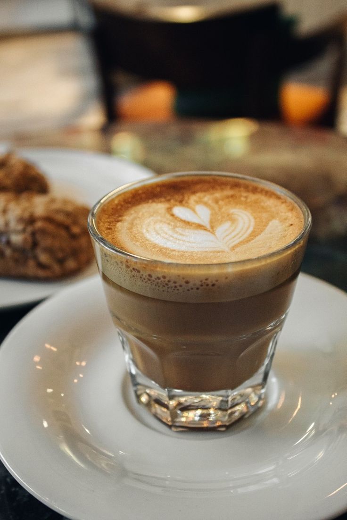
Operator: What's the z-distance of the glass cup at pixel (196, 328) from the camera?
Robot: 25.3 centimetres
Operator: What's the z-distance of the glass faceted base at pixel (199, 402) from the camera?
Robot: 28.0 centimetres
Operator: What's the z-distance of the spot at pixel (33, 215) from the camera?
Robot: 36.3 centimetres
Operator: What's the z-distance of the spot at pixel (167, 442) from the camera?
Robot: 25.8 centimetres
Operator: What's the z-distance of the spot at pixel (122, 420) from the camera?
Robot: 26.8 centimetres
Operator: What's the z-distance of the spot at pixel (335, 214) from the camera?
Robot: 39.3 centimetres
